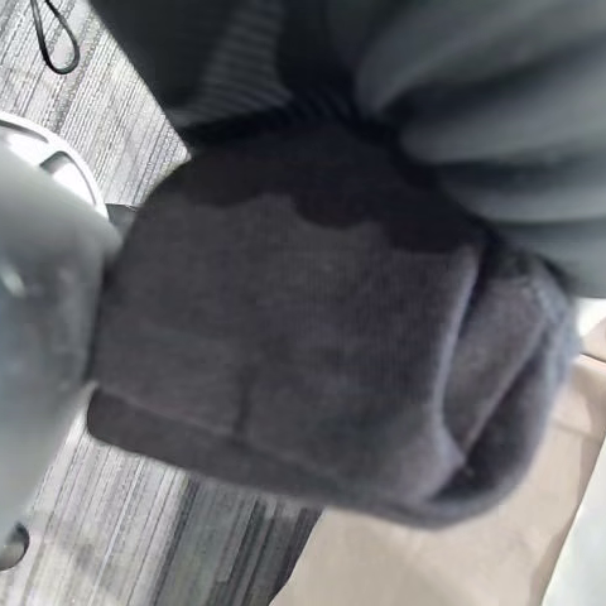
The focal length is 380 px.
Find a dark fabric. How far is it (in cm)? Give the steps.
Pixel: (321, 340)
Endpoints: (122, 253), (555, 393)
Size in pixels = √((555 − 122)² + (393 − 253)²) = 455 px
True size ≈ 8.8 cm
Depth = focal length × true size / size in pixels = 380 × 8.8 / 455 = 7.3 cm
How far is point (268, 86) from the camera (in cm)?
6.9
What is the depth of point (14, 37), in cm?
62.1
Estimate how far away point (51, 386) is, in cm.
7.5
